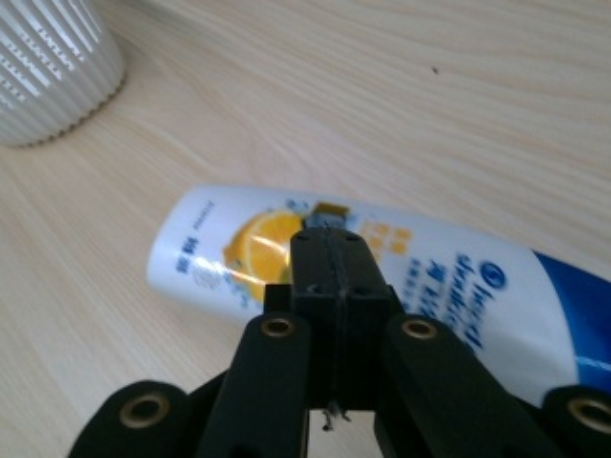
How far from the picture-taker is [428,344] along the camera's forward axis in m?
0.067

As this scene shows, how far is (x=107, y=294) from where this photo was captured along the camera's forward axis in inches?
7.65

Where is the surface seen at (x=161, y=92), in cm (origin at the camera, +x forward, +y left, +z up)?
(25.4, 9.0, 8.5)

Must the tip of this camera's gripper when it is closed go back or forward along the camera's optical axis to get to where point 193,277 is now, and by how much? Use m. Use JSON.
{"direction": "forward", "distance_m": 0.043}

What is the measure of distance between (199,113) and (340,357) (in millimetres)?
199

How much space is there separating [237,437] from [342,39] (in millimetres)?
240

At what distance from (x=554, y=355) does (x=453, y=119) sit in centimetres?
13.6

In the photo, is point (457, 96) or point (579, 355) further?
point (457, 96)

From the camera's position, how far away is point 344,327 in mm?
74

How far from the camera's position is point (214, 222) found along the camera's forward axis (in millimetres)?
158

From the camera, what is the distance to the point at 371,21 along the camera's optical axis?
245mm

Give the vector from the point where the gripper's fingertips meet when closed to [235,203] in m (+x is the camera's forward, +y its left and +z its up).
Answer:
(0.049, 0.030, 0.017)

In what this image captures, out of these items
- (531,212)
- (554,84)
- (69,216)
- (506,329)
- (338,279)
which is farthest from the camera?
(69,216)

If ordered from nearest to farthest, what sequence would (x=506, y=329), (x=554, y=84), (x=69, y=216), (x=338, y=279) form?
(x=338, y=279), (x=506, y=329), (x=554, y=84), (x=69, y=216)

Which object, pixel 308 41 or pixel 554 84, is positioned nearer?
pixel 554 84

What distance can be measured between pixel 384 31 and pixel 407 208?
11.7cm

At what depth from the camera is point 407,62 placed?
22.6 cm

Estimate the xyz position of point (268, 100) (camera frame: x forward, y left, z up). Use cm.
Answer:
(23.2, 2.1, 7.2)

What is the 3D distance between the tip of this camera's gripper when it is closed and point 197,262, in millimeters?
60

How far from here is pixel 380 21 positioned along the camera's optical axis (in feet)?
0.799

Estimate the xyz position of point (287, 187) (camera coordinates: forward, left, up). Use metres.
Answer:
(0.203, 0.009, 0.020)

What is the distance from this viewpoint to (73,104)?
23.7 centimetres

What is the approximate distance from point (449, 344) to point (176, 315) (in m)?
0.142

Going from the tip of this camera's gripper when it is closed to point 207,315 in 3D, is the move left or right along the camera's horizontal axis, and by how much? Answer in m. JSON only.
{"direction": "left", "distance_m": 0.046}

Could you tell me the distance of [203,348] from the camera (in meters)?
0.174

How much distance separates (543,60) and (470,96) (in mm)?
40
